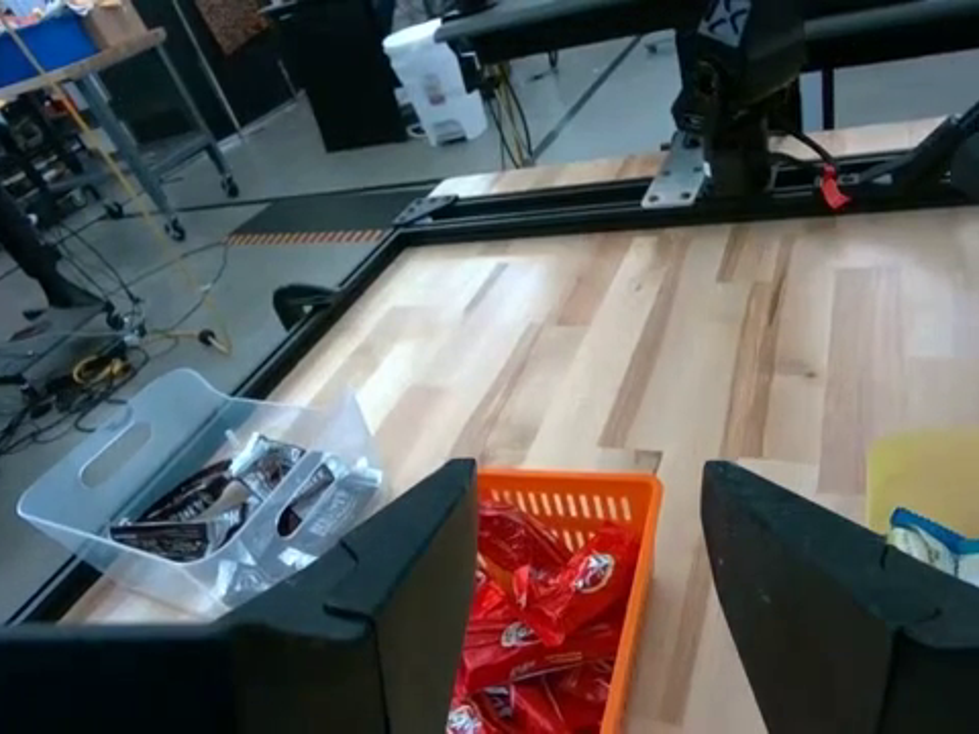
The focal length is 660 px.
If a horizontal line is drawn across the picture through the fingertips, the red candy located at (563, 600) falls below it.
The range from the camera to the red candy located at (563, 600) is 281 millimeters.
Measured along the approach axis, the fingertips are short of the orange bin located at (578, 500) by 192 millimeters.
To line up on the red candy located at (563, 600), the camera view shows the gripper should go down.
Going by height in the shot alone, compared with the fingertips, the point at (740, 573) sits lower.
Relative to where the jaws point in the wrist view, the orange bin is 117 millimeters down.
